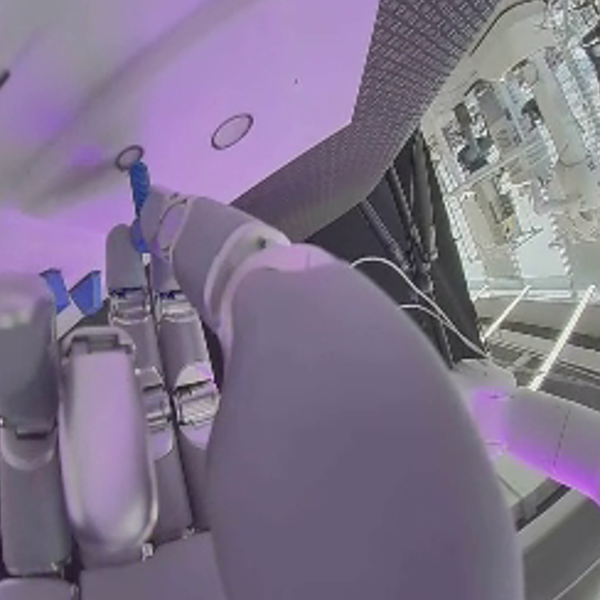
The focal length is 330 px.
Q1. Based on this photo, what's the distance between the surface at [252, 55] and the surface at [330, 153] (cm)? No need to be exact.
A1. 18 cm

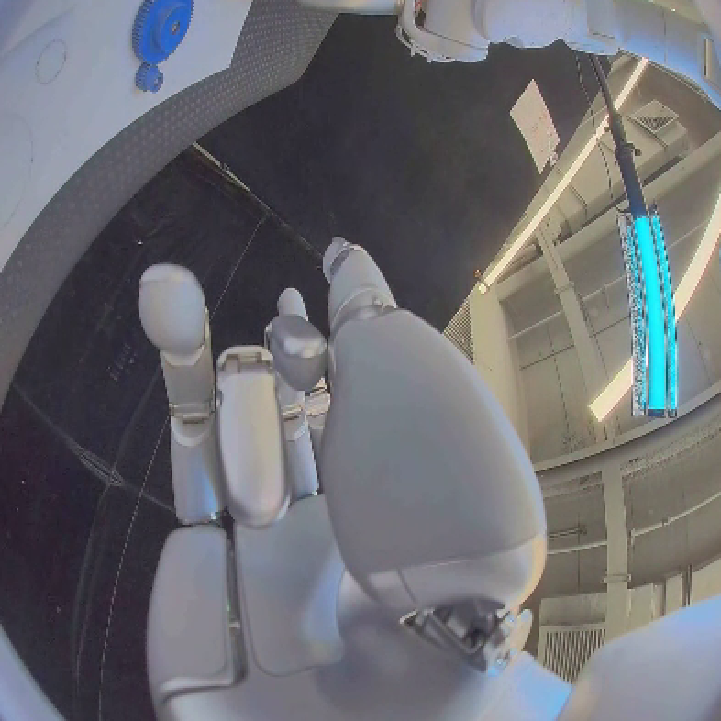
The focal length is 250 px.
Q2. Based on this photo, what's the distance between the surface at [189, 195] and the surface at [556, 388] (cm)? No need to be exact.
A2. 334 cm

